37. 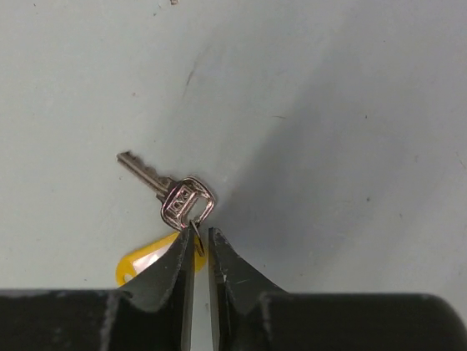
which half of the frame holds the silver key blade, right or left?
left

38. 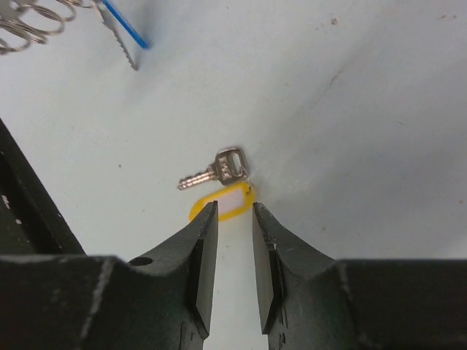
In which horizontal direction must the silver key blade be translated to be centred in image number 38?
right

